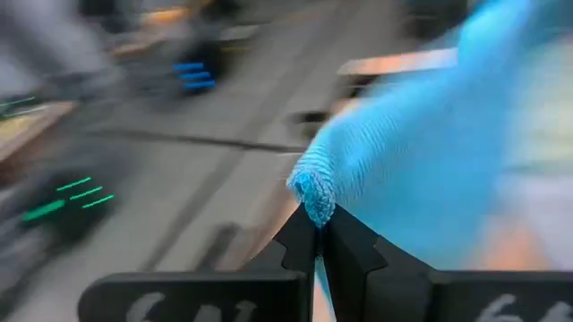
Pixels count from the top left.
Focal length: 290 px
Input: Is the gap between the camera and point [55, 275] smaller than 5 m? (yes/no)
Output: Yes
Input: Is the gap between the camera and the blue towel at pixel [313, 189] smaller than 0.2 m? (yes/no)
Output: Yes
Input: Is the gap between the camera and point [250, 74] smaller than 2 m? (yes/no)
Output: No
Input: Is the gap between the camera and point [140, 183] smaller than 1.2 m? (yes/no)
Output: No
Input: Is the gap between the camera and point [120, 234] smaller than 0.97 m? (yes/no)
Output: No
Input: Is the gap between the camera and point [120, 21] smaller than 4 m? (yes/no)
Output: Yes
